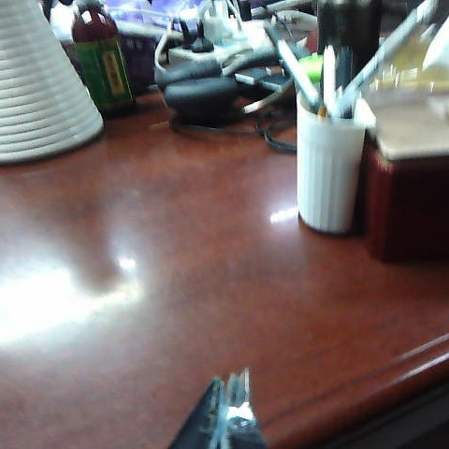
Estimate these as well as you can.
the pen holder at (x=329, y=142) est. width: 1.9 inches.
